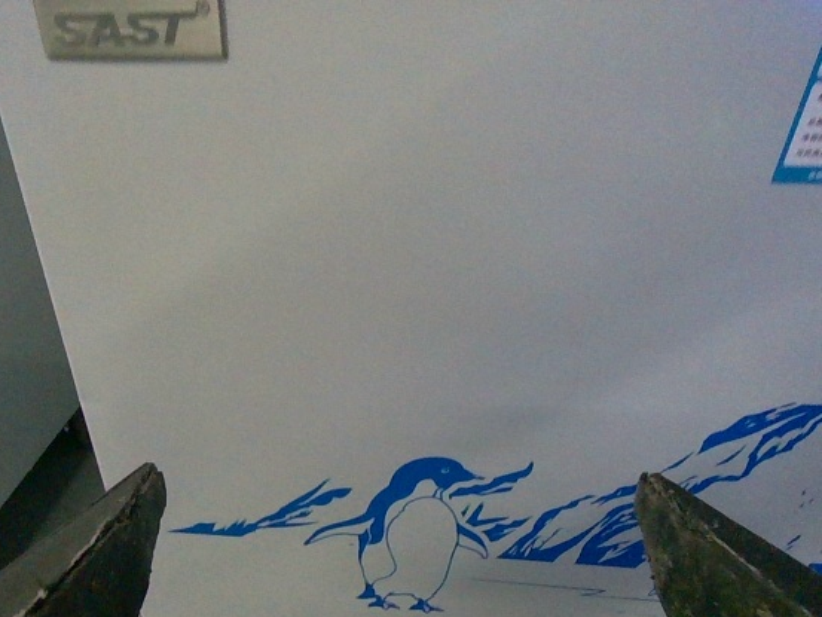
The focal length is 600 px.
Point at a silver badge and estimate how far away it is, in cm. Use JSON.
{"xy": [131, 27], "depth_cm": 21.4}
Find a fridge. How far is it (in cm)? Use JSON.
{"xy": [465, 298], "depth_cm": 25.8}
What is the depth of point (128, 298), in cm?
27.3
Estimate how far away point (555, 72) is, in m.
0.213
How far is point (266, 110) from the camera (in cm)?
22.5
